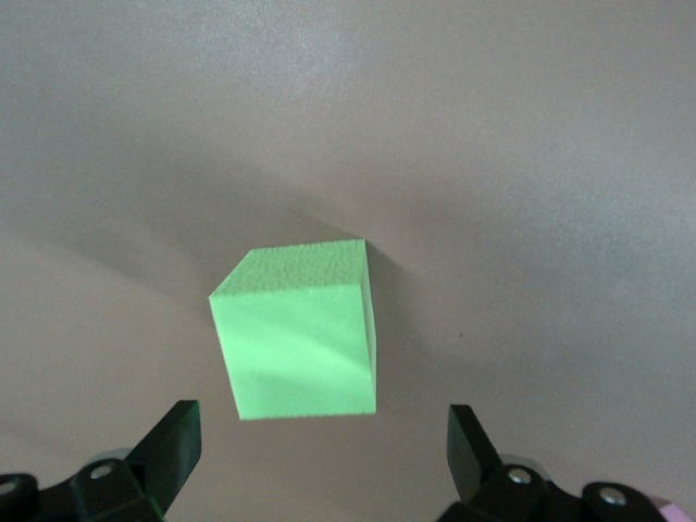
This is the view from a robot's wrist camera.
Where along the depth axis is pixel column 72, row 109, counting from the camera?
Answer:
about 8.0 inches
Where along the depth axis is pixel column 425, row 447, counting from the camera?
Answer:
about 10.3 inches
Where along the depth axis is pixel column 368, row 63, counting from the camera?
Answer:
about 7.5 inches
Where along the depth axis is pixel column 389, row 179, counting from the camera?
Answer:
about 8.1 inches
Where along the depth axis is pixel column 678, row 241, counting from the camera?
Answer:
about 8.2 inches
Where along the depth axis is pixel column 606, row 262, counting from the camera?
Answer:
about 8.4 inches
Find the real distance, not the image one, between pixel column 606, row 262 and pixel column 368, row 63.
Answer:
about 6.1 inches
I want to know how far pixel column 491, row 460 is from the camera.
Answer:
about 4.5 inches
